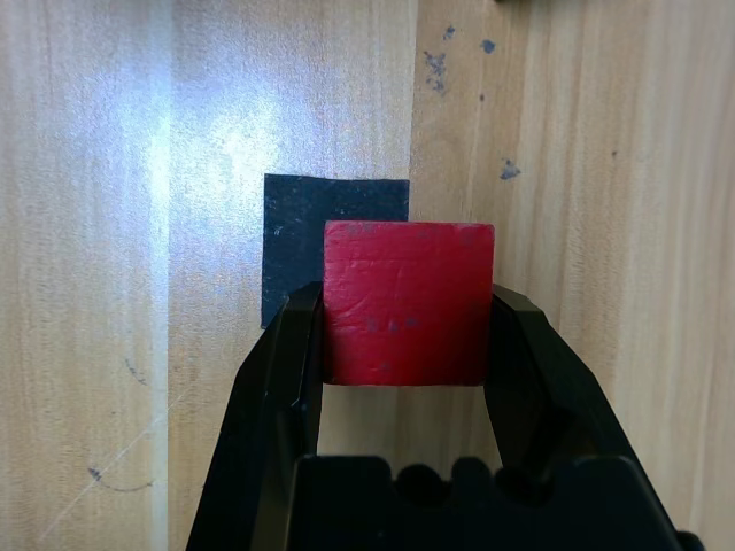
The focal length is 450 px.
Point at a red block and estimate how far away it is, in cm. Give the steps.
Pixel: (407, 284)
Opposite edges: (324, 303), (489, 303)
Size in the image = 489 - 324 = 165 px
True size ≈ 4.3 cm
Distance = focal length × true size / size in the image = 450 × 4.3 / 165 = 11.7 cm
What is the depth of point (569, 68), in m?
0.158
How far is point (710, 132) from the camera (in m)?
0.163
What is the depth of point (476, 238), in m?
0.115
